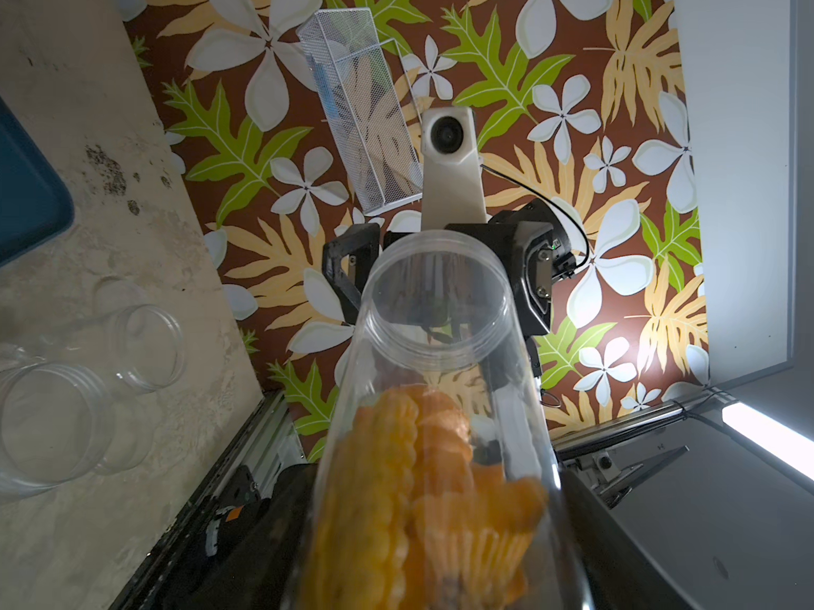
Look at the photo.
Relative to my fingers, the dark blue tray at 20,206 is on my left.
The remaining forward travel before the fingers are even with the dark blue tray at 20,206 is 25 centimetres.
